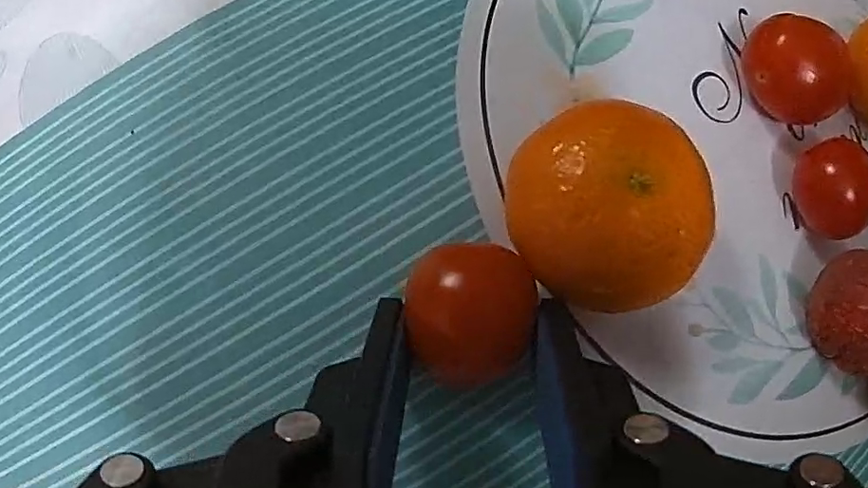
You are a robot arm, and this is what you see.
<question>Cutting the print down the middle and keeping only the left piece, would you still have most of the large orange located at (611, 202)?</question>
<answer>no</answer>
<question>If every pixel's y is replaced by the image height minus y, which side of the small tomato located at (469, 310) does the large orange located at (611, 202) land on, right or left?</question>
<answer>right</answer>
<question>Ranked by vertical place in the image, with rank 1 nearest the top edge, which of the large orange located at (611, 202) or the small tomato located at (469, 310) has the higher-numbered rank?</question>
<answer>the small tomato</answer>
